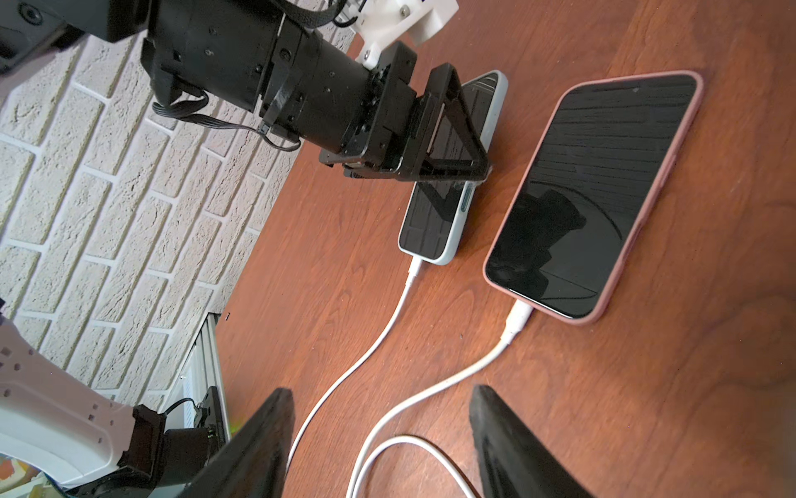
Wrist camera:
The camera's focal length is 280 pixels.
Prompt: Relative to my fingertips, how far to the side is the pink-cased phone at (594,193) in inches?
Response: right 5.0 inches

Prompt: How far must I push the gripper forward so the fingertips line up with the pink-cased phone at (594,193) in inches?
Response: 4.1 inches

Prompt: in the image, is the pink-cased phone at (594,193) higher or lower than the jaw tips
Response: higher

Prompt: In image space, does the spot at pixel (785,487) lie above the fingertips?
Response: no

